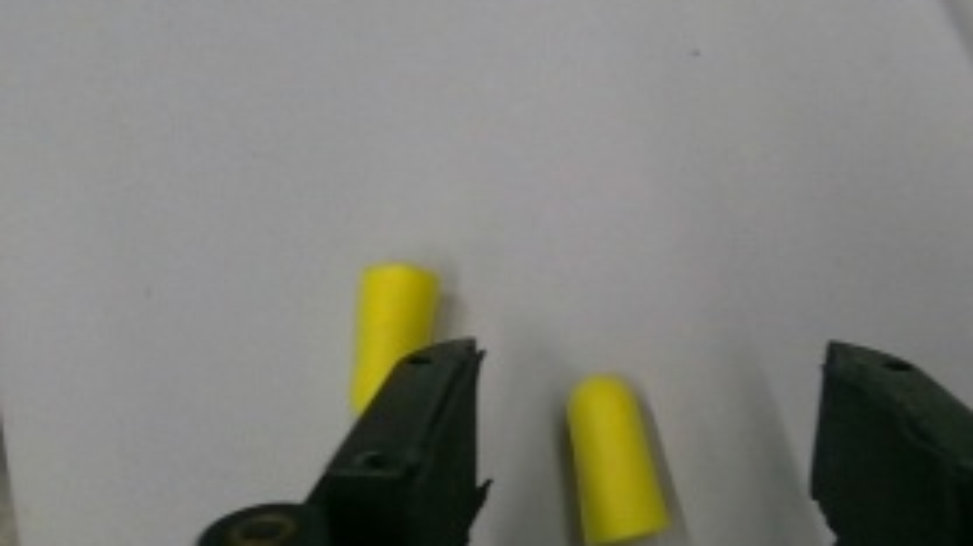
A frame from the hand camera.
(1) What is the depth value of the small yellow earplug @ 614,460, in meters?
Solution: 0.110 meters or so.
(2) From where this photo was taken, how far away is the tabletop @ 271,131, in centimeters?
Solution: About 13.6 centimeters.
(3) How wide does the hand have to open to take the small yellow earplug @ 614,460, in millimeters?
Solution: Somewhere near 12 millimeters.
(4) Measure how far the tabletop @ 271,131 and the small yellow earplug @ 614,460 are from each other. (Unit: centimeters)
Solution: About 8.5 centimeters, straight-line.
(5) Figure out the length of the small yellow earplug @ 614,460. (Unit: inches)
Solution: Best guess, 1.0 inches.
